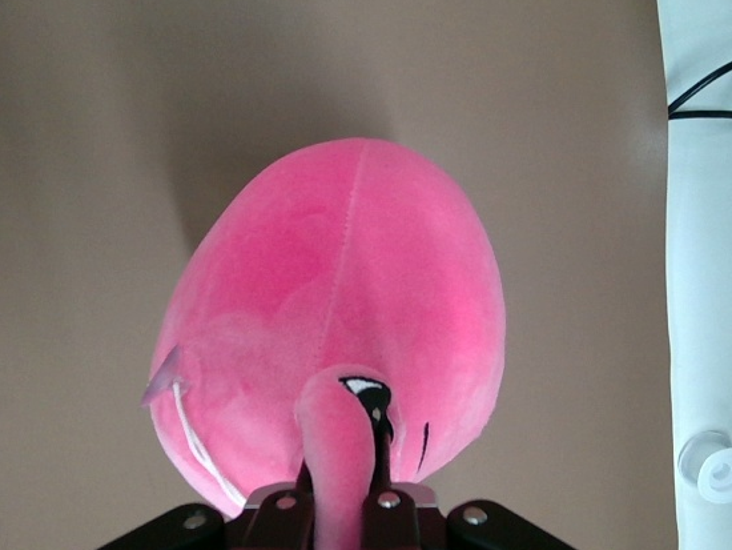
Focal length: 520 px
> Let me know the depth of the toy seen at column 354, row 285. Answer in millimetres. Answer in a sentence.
Seen from the camera, the toy seen at column 354, row 285 lies at a depth of 194 mm.
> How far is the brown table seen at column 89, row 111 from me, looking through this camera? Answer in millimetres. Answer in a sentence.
From where the picture was taken, the brown table seen at column 89, row 111 is about 373 mm away.
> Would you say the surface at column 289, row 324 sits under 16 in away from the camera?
yep
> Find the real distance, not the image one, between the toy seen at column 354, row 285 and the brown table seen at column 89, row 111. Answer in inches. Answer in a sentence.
The brown table seen at column 89, row 111 lies at a distance from the toy seen at column 354, row 285 of about 11.4 in.
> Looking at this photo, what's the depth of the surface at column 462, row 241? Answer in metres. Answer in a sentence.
The surface at column 462, row 241 appears at a camera distance of 0.218 m.
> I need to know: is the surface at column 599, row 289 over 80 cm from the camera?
nope
